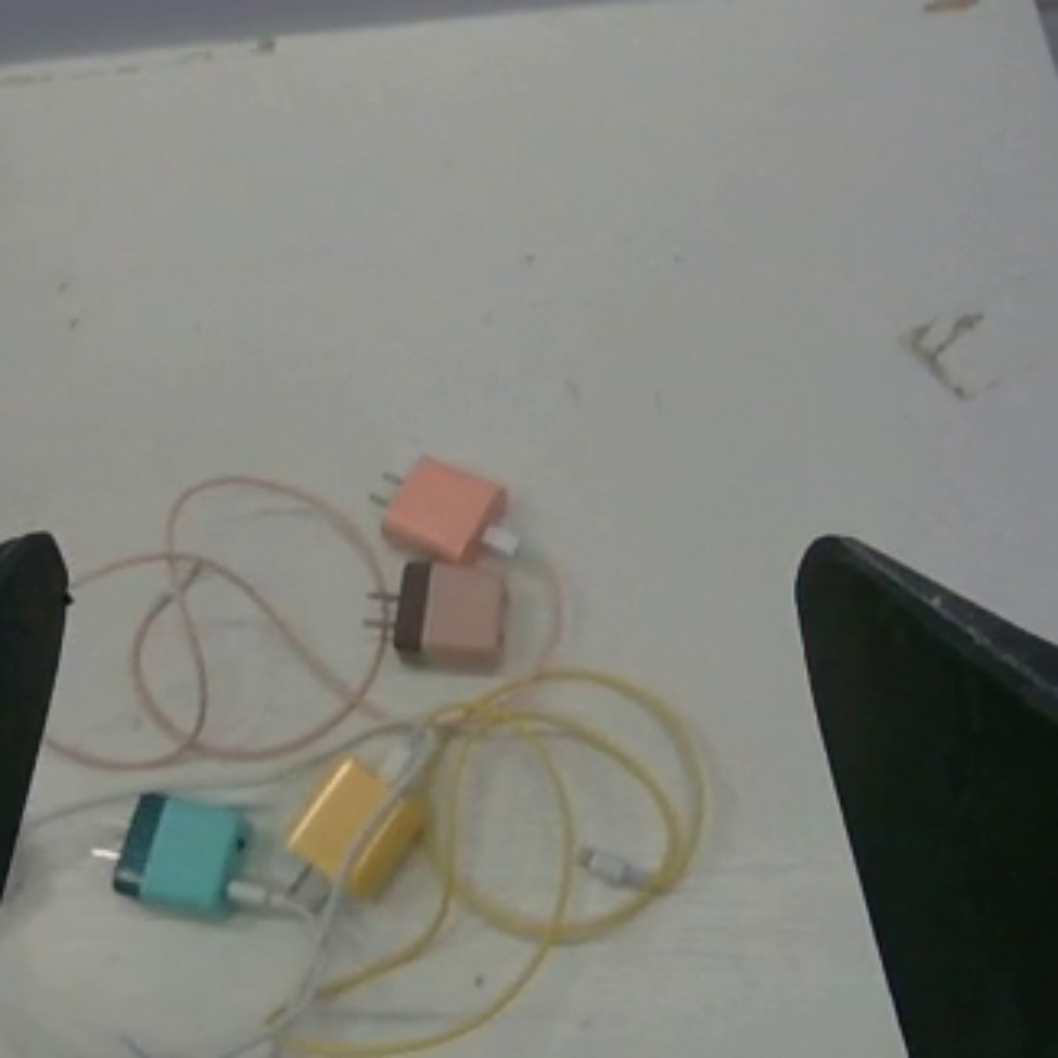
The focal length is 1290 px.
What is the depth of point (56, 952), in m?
0.52
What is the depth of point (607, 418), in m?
0.61
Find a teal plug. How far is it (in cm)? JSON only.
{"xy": [187, 844], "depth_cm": 50.9}
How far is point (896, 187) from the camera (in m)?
0.66
